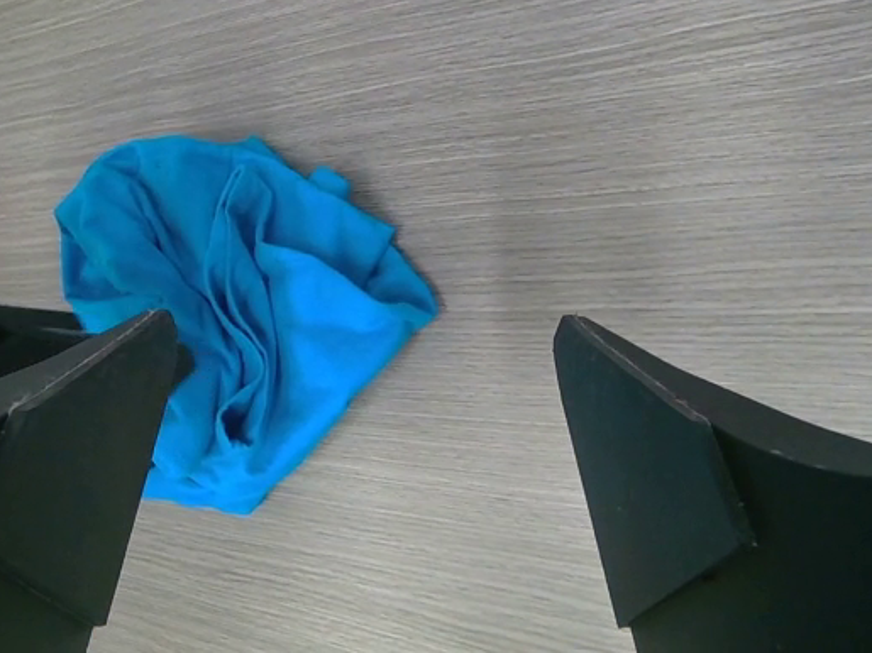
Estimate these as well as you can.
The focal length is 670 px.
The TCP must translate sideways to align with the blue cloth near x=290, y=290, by 3.8 centimetres left.
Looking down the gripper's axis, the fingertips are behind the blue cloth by 11.0 centimetres.
